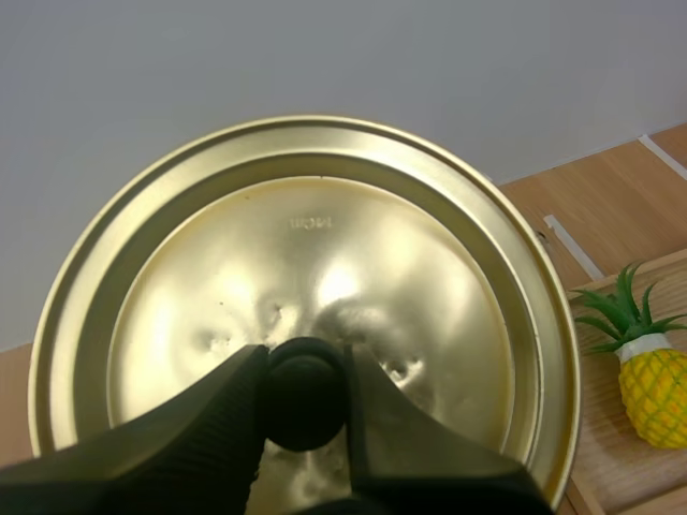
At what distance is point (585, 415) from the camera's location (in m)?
0.321

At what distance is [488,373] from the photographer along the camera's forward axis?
14.8 cm

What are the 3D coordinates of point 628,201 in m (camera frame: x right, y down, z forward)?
(0.298, -0.059, 0.444)

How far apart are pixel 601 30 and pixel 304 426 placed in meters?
0.401

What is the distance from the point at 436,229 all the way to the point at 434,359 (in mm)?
47

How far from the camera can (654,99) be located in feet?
1.456

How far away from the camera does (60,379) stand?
0.135 metres

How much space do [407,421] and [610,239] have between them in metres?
0.429

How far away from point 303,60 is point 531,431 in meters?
0.259

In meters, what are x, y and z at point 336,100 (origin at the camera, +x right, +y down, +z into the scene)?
(-0.011, -0.119, 0.318)

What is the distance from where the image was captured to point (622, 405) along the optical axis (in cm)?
32.3

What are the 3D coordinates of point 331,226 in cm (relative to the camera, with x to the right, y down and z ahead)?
(-0.7, -1.1, 15.4)

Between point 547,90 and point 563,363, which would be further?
point 547,90

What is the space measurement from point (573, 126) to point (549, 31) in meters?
0.135

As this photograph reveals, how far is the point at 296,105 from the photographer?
311 millimetres

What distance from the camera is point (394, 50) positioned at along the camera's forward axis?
0.987ft

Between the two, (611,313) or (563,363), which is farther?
(611,313)

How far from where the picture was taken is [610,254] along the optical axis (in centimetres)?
40.9

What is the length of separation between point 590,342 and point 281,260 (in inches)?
12.33

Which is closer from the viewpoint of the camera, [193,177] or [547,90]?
[193,177]

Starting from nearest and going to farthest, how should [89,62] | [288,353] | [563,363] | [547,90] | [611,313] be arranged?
[288,353], [563,363], [89,62], [611,313], [547,90]

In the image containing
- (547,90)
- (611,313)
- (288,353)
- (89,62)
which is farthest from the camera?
(547,90)

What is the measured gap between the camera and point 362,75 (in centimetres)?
30.8
